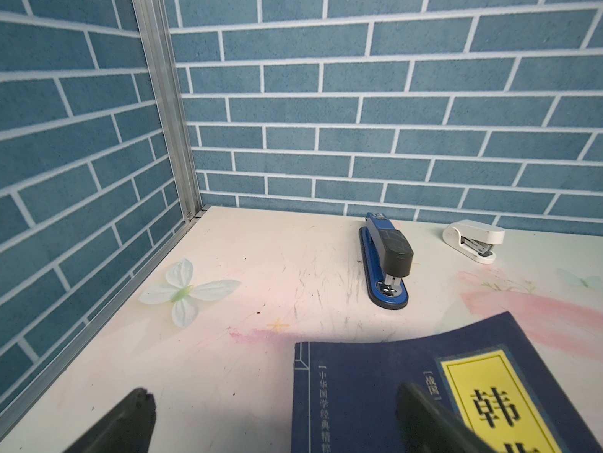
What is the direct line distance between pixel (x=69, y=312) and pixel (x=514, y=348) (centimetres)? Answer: About 41.8 cm
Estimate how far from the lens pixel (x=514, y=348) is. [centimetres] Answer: About 14.7 cm
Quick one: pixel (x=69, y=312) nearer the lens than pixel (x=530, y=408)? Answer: No
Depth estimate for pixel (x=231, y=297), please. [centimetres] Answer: About 28.7 cm
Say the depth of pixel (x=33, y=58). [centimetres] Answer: About 23.4 cm
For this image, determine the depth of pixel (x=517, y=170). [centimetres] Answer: About 43.2 cm
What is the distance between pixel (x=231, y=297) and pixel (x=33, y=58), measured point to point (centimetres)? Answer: About 29.8 cm
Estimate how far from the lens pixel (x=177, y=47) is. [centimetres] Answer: About 41.2 cm
